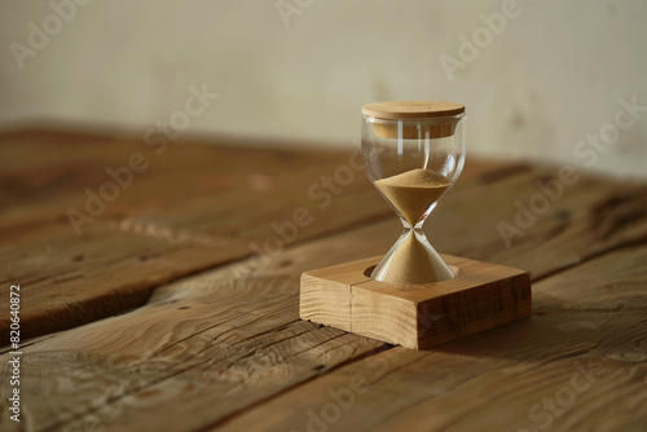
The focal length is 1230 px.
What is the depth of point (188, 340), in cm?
60.2
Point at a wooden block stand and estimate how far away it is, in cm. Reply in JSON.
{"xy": [417, 302], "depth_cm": 58.4}
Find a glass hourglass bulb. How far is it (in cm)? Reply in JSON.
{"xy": [413, 177], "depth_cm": 60.7}
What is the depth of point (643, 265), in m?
0.722
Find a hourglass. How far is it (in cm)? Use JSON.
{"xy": [413, 264], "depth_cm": 61.6}
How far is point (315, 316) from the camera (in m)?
0.630
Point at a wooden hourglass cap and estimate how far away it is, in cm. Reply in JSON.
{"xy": [413, 118], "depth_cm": 59.6}
